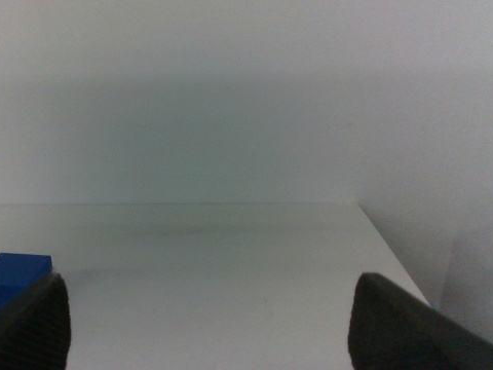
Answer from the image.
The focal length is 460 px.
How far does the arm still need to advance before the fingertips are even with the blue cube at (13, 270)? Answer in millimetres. Approx. 257 millimeters
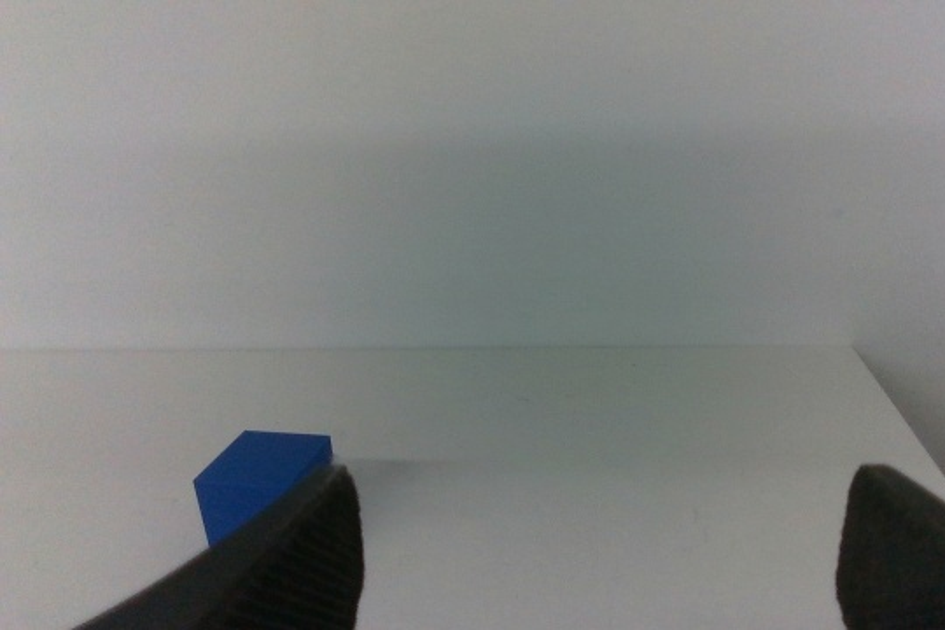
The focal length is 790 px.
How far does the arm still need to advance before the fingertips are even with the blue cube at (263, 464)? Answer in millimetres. Approx. 253 millimeters
